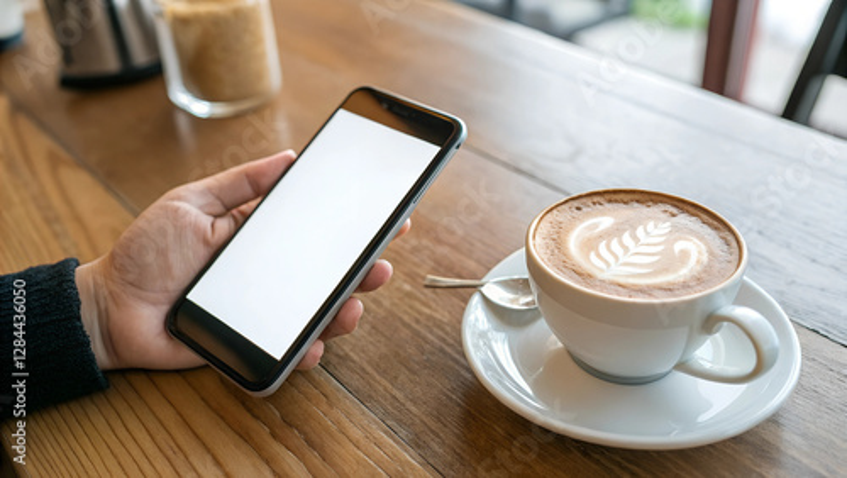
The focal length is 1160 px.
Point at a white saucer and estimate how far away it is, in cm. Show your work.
Location: (622, 405)
Opposite edges: (470, 361), (785, 399)
Size in the image = √((785 - 470)² + (399 - 361)²) = 317 px
Actual size ≈ 13.6 cm
Distance from the camera = focal length · actual size / size in the image = 1160 · 13.6 / 317 = 49.8 cm
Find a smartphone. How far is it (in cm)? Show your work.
Location: (312, 238)
Opposite edges: (210, 363), (424, 105)
Size in the image = √((424 - 210)² + (363 - 105)²) = 335 px
Actual size ≈ 15.9 cm
Distance from the camera = focal length · actual size / size in the image = 1160 · 15.9 / 335 = 55.1 cm
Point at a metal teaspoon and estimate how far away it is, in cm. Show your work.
Location: (493, 290)
Opposite edges: (424, 278), (534, 297)
Size in the image = √((534 - 424)² + (297 - 278)²) = 112 px
Actual size ≈ 5.3 cm
Distance from the camera = focal length · actual size / size in the image = 1160 · 5.3 / 112 = 54.9 cm
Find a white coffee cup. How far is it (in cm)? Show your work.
Location: (647, 319)
Opposite edges: (536, 295), (776, 346)
Size in the image = √((776 - 536)² + (346 - 295)²) = 245 px
Actual size ≈ 10.1 cm
Distance from the camera = focal length · actual size / size in the image = 1160 · 10.1 / 245 = 47.8 cm
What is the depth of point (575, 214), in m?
0.525
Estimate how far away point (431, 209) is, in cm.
65.9
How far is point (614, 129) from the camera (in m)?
0.719
